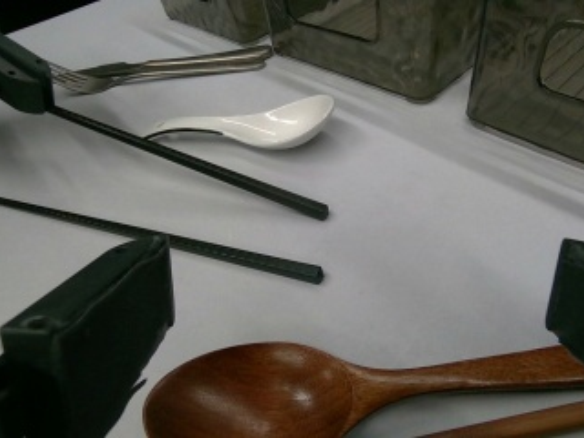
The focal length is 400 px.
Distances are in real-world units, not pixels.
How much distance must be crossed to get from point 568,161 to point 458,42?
0.10 meters

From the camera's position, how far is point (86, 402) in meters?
0.06

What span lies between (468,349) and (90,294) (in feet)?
0.40

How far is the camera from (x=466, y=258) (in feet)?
0.53

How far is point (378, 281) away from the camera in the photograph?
0.16m

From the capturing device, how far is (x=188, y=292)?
0.18 m

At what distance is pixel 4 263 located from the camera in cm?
21.7

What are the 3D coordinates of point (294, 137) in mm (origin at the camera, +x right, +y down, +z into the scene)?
(2, -44, 215)

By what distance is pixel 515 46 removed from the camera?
6.68 inches

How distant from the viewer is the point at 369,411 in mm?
120

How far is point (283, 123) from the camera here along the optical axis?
22.8 cm

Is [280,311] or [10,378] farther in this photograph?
[280,311]

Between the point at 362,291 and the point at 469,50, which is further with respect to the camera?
the point at 469,50

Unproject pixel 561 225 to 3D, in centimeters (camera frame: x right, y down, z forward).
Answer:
(11.5, 0.3, 16.1)

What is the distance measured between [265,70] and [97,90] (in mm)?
144

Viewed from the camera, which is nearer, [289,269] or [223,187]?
[289,269]

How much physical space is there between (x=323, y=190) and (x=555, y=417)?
13.3cm

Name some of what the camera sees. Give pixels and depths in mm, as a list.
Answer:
- brown spoon [298,387]: 130 mm
